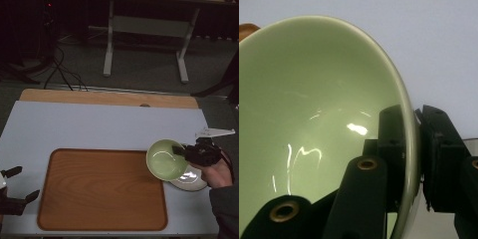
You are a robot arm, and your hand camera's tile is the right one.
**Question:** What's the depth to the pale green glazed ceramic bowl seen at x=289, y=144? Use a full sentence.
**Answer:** From the look of it, the pale green glazed ceramic bowl seen at x=289, y=144 is 17.8 cm from the camera.

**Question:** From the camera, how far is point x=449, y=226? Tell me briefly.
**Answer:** Point x=449, y=226 is at a depth of 18.7 cm.

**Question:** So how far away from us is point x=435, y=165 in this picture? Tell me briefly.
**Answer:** Point x=435, y=165 lies at roughly 7.3 cm from the camera.

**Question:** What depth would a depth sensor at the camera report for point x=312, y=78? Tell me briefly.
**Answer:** Point x=312, y=78 appears at a camera distance of 16.5 cm.

